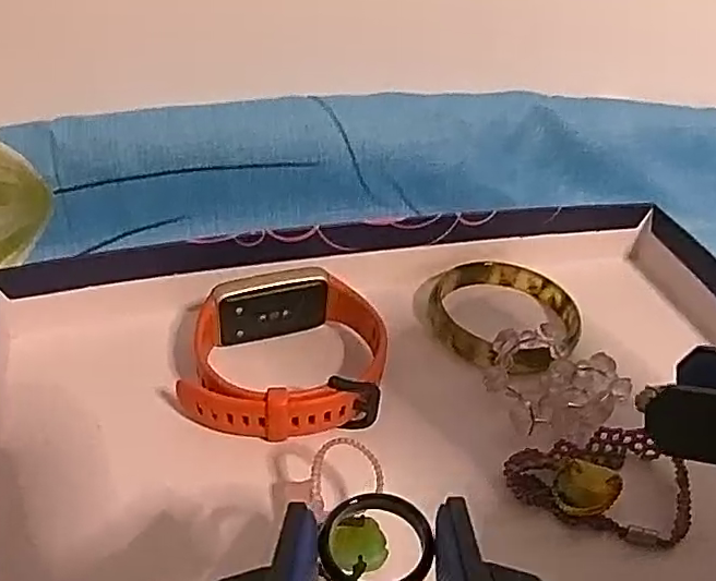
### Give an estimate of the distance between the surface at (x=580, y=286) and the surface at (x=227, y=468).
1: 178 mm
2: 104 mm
1: 178 mm

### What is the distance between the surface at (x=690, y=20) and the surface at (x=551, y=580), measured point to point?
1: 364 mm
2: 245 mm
1: 364 mm

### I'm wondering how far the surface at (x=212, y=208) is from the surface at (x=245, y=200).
17 mm

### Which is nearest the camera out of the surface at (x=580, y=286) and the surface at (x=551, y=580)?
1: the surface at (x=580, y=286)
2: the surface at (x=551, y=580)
2: the surface at (x=551, y=580)

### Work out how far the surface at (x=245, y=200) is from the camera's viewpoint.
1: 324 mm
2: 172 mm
1: 324 mm

